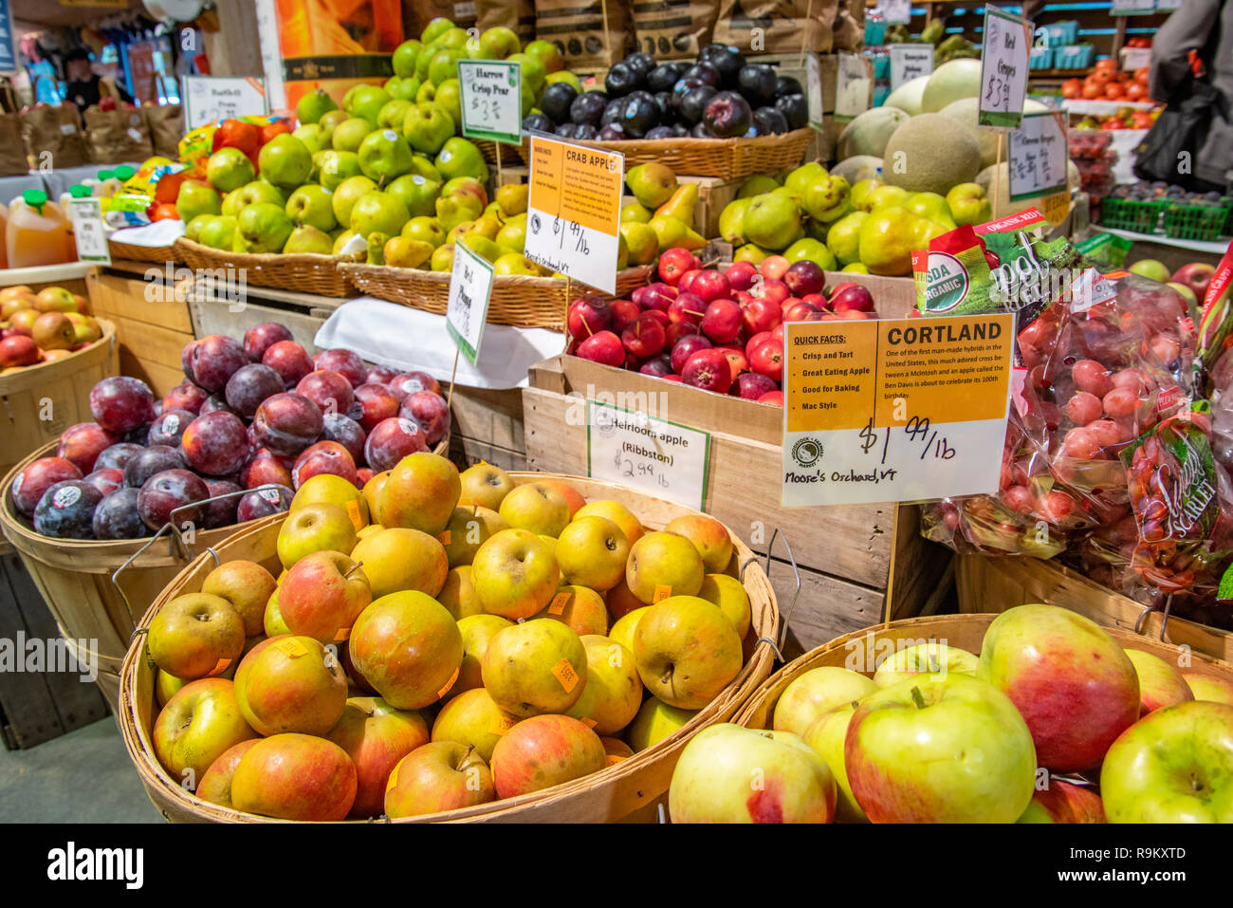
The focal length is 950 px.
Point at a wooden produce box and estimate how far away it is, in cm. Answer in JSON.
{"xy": [752, 500], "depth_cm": 81.8}
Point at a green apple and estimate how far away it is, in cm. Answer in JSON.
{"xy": [940, 752], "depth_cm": 46.6}
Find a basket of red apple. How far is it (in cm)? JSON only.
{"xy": [444, 656], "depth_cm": 62.9}
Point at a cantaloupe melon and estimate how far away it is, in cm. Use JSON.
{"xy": [929, 156], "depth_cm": 129.1}
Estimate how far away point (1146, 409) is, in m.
0.669
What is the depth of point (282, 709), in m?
0.596
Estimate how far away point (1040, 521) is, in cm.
65.5
